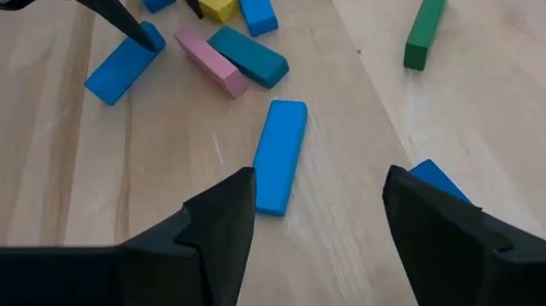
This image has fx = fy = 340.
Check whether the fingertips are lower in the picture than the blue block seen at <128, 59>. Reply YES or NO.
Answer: YES.
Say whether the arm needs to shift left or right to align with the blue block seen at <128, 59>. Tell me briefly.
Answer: Left, that's it.
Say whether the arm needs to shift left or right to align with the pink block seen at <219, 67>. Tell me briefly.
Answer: Left, that's it.
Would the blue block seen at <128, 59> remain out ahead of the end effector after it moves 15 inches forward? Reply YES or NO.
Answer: NO.
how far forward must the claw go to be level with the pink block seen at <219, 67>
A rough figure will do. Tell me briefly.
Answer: 6 inches in the pointing direction.
